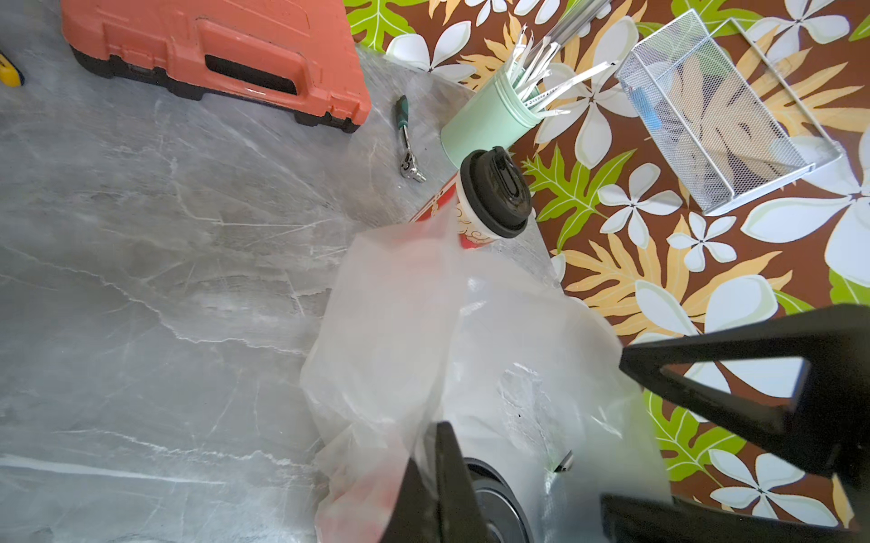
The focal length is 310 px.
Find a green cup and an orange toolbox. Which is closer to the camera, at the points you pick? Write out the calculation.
Green cup: pixel (494, 119), depth ≈ 49.4 cm
Orange toolbox: pixel (267, 51), depth ≈ 32.8 cm
Comparison: 32.8 < 49.4
Closer: orange toolbox
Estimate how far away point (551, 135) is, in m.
0.728
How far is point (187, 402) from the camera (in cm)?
23.9
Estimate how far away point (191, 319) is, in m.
0.257
